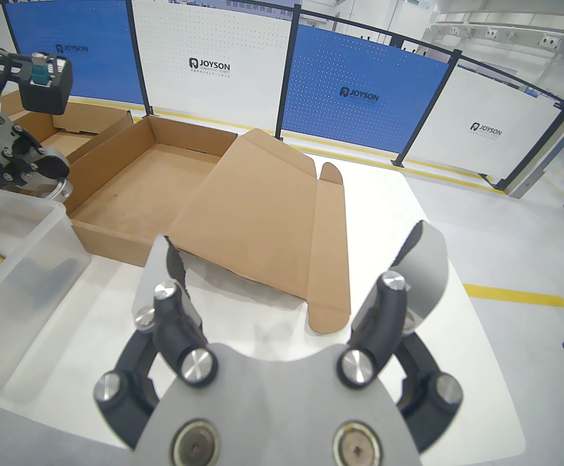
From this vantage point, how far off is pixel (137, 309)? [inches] 3.2 in
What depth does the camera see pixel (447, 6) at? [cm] 192.8 cm
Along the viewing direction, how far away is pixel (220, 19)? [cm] 171.0 cm
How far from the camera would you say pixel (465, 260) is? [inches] 58.4 in
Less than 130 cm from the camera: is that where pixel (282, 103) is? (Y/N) N
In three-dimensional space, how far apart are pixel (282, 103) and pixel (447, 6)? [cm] 199.2 cm
